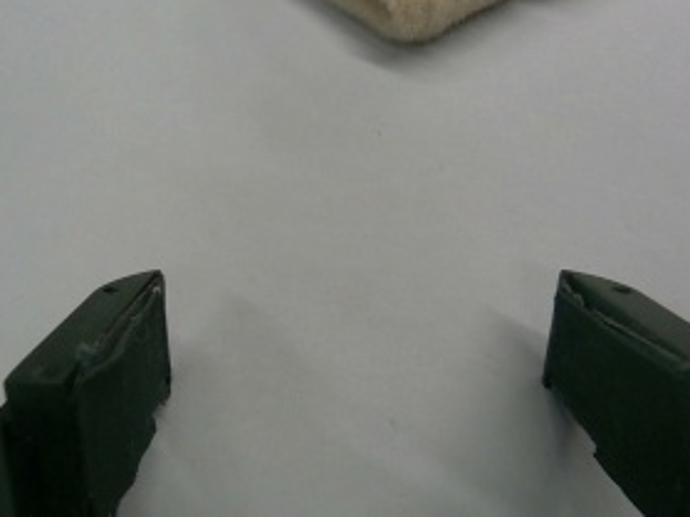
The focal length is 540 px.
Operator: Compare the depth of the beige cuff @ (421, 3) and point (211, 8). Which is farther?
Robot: My answer is point (211, 8).
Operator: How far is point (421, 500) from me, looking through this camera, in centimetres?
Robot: Estimated at 9.9 cm.
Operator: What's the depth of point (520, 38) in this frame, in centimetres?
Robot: The camera is 16.0 cm from point (520, 38).
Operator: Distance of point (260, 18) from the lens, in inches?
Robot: 6.3 in.
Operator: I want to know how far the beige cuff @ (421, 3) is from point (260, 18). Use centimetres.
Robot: ~4.9 cm
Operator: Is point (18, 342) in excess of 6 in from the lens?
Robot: Nope
